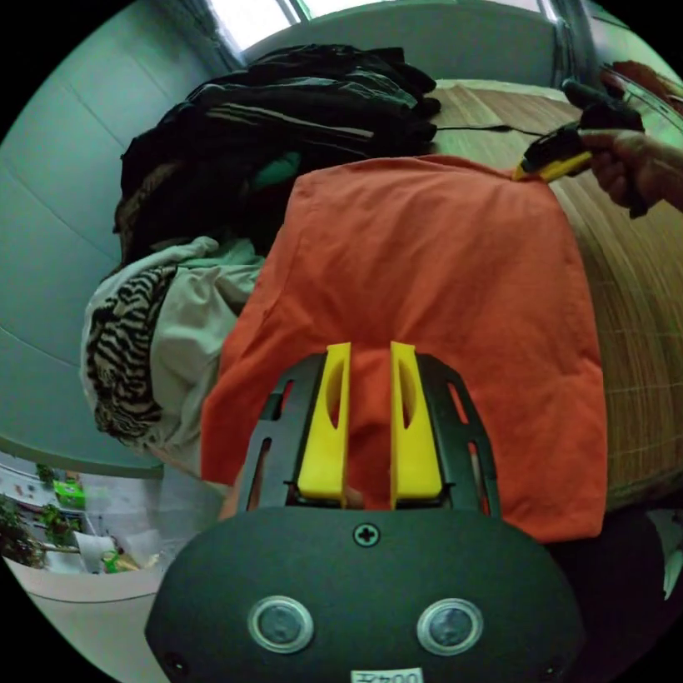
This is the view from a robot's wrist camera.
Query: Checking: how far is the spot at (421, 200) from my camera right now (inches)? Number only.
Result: 12.4
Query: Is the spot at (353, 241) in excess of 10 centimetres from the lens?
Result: Yes
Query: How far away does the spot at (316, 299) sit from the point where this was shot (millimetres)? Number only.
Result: 314
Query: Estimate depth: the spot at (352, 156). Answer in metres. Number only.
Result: 0.516
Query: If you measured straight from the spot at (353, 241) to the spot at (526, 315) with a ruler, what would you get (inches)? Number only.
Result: 9.9
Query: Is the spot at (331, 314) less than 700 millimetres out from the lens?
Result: Yes
